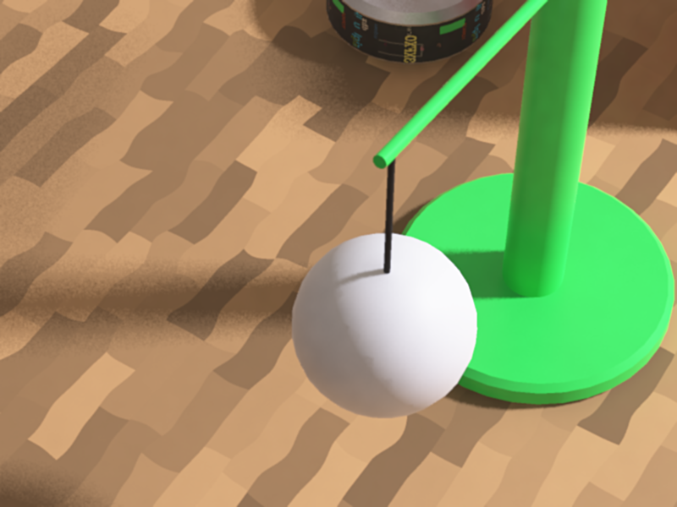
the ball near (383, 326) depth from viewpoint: 0.65 m
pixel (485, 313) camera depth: 0.83 m
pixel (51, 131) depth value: 0.92 m
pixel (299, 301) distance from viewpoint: 0.67 m
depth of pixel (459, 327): 0.66 m
